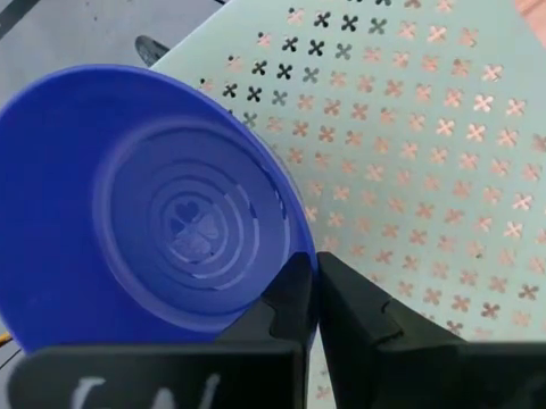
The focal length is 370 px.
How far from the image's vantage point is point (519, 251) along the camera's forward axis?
144mm

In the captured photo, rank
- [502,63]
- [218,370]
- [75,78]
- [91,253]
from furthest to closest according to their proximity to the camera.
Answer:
[91,253]
[502,63]
[75,78]
[218,370]

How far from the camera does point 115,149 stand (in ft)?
0.491

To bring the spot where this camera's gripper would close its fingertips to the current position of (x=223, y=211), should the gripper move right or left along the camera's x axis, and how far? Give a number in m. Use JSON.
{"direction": "left", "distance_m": 0.033}

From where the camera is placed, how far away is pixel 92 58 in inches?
53.61

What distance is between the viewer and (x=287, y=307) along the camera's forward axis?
0.070 m

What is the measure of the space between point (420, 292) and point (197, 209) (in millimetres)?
101

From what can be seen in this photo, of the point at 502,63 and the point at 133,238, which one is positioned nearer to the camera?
the point at 502,63

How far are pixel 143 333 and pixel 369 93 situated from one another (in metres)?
0.138

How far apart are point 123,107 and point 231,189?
0.049m

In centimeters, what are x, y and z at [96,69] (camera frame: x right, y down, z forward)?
(-5.4, -4.1, 11.3)

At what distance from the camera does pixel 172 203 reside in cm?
15.6

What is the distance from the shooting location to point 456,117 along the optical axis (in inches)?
5.70

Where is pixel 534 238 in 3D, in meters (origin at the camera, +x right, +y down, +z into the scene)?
(0.103, 0.013, 0.142)

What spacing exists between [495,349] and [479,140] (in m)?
0.130

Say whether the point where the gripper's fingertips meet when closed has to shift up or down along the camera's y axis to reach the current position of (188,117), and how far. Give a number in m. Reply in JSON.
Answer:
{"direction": "up", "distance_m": 0.053}

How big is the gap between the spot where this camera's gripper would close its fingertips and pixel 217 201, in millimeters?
59

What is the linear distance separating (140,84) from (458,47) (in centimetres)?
11.9

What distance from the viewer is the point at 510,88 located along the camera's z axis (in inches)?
5.45

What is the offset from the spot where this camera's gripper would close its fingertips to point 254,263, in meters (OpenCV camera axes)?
(-0.020, 0.004, 0.043)

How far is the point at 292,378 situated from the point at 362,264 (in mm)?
130

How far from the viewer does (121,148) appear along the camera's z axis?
15.0 centimetres

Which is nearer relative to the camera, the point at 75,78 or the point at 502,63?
the point at 75,78

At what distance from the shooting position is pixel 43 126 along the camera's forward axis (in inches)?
5.09

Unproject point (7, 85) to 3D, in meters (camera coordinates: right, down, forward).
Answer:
(-1.053, -0.471, 1.474)

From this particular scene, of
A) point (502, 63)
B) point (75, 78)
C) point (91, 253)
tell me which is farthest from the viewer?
point (91, 253)

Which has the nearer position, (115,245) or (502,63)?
(502,63)
